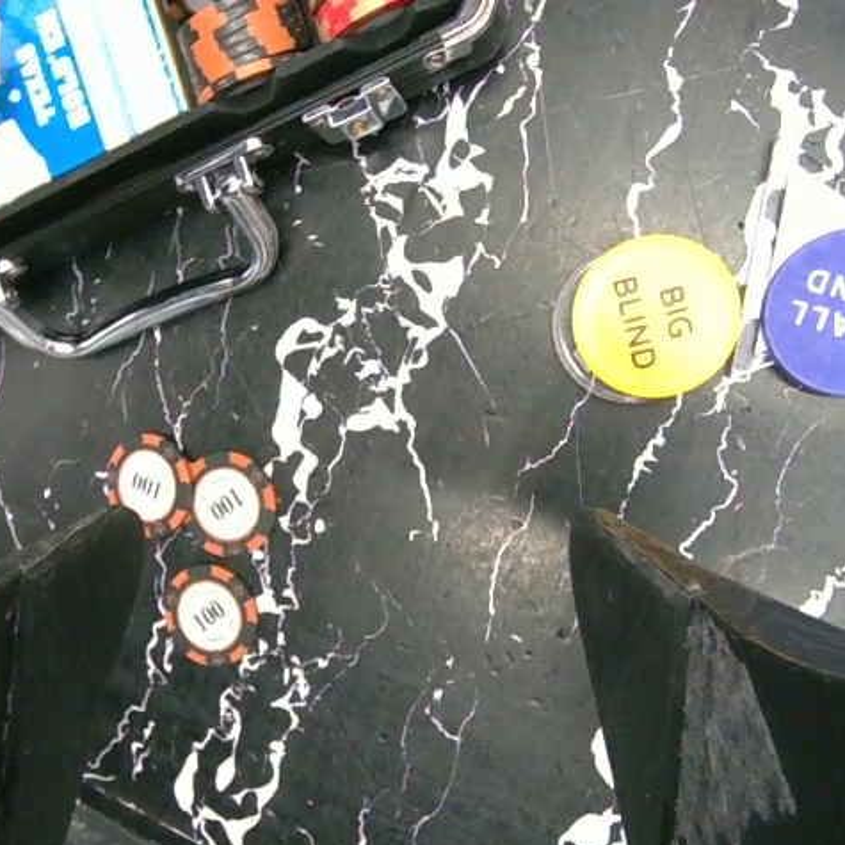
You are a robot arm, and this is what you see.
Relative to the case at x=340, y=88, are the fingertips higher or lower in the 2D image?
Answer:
The fingertips are lower in the 2D image.
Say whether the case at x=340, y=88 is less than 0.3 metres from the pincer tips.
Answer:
Yes
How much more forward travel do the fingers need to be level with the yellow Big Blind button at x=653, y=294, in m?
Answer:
0.097 metres in the pointing direction.
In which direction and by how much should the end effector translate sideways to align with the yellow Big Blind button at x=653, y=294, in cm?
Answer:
8.8 centimetres to the right or so.
